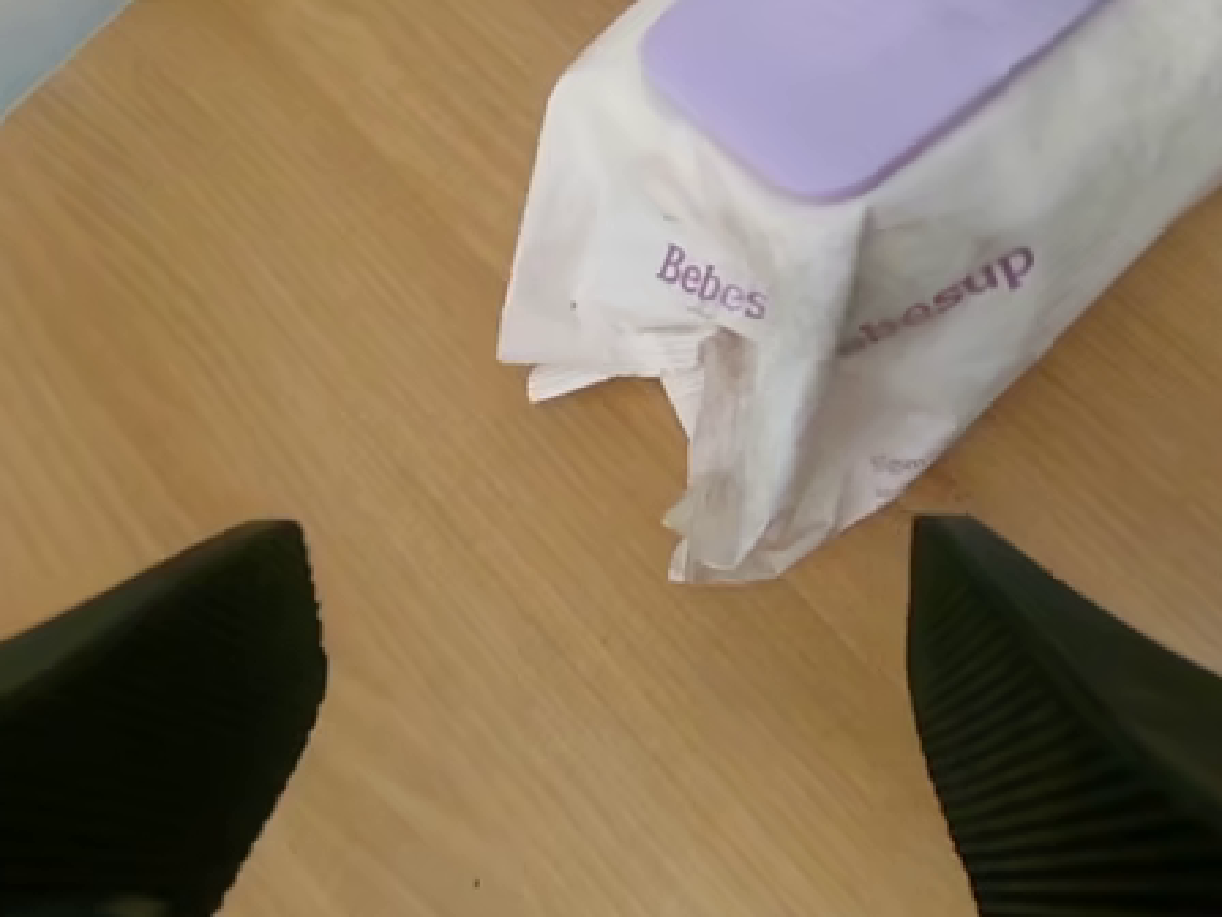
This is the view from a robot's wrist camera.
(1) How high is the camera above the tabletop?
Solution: 24.7 cm
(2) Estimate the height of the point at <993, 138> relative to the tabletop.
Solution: 7.9 cm
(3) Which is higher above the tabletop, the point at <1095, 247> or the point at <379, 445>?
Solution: the point at <1095, 247>
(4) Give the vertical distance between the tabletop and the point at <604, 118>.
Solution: 6.5 cm
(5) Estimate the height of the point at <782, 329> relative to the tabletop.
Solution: 6.8 cm
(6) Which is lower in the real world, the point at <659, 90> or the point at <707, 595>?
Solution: the point at <707, 595>
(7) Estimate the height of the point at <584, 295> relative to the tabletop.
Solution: 3.7 cm
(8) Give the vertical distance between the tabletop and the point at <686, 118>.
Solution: 7.7 cm
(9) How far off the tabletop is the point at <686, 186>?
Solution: 7.0 cm
